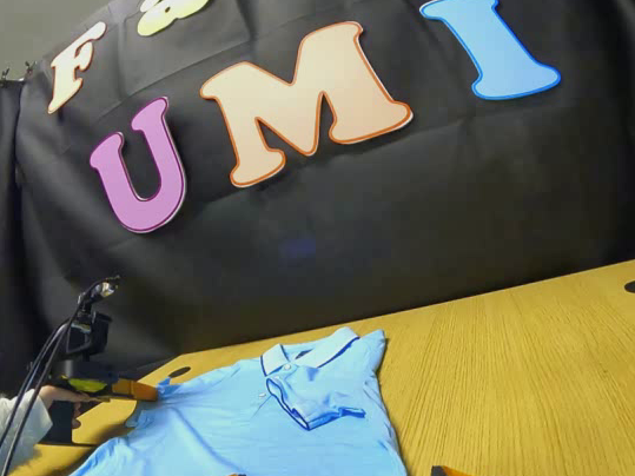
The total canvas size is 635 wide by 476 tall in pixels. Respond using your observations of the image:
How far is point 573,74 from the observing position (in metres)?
0.514

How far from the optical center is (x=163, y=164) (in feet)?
2.531

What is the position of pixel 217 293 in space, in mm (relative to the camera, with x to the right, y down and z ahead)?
(-218, 131, 788)

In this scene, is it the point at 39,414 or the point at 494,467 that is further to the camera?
the point at 39,414

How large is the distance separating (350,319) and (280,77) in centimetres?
57.4

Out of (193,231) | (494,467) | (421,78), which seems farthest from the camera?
(193,231)

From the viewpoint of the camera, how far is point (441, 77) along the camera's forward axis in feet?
1.985

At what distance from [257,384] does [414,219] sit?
404 millimetres

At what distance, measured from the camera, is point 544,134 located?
549mm

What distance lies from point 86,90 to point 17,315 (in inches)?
27.85

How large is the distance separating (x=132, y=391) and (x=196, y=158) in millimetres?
530

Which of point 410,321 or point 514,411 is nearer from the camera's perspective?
point 514,411

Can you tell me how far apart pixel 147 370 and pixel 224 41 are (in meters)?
0.918

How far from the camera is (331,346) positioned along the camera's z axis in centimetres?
55.2

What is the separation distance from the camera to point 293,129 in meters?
0.698

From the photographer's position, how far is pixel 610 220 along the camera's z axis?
0.529 metres

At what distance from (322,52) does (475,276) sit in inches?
22.57

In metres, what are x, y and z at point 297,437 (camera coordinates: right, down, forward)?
(-0.021, 0.211, 0.308)

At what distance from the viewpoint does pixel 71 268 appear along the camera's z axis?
876 millimetres

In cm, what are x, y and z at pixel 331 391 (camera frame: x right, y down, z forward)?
(1.4, 18.3, 36.7)

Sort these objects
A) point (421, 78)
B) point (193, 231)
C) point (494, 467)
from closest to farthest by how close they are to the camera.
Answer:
point (494, 467) < point (421, 78) < point (193, 231)

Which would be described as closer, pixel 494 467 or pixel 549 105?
pixel 494 467

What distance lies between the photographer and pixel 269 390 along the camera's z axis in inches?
17.25
